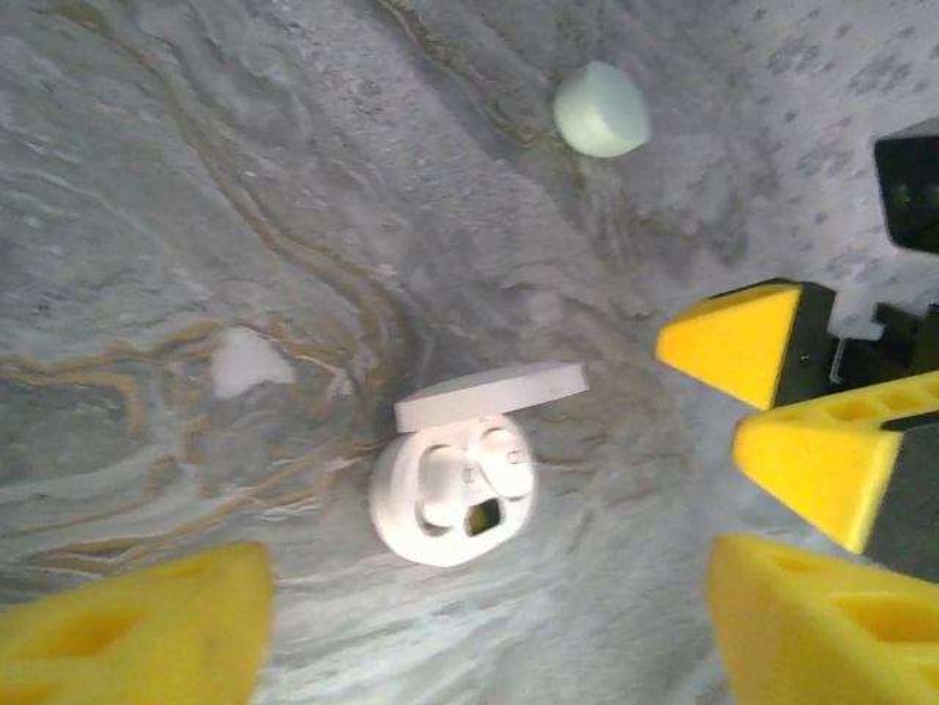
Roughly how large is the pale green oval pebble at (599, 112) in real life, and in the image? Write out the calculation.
True size: about 4.7 cm
Edge pixels: (579, 71), (621, 155)
Size in the image = sqrt((621 - 579)^2 + (155 - 71)^2) = 94 px
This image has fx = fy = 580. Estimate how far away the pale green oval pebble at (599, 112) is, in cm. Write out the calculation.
Distance = focal length * true size / size in the image = 580 * 4.7 / 94 = 29.0 cm
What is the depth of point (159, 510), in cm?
12.7
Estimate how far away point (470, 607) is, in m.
0.184
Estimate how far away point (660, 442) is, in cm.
29.5
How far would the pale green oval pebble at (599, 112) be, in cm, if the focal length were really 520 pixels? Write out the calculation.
Distance = focal length * true size / size in the image = 520 * 4.7 / 94 = 26.0 cm
